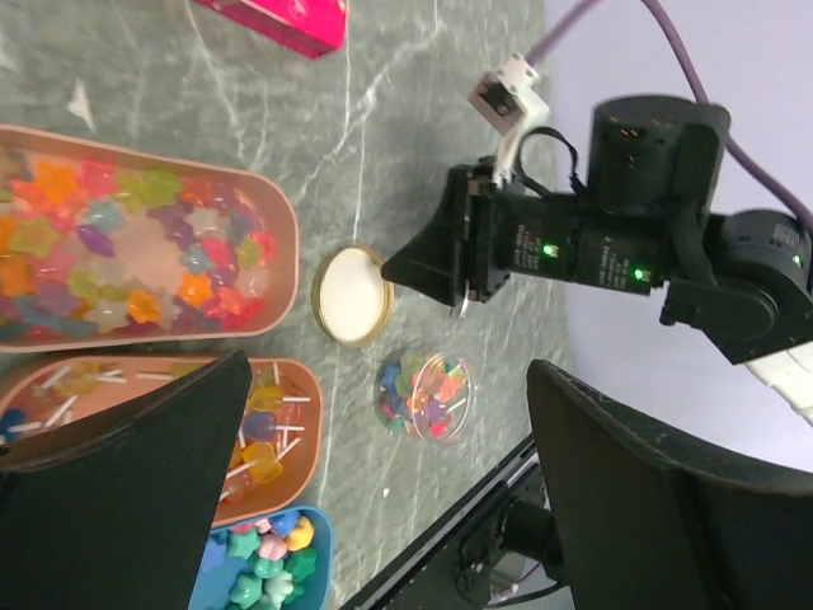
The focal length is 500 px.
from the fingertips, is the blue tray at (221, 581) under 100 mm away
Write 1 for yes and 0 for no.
0

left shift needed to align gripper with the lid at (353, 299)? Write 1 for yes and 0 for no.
1

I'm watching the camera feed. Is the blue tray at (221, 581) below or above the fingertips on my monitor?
Below.

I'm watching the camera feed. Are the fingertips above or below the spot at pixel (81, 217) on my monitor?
Below.

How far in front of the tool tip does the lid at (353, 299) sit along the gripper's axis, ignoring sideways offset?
Roughly 19.8 cm.

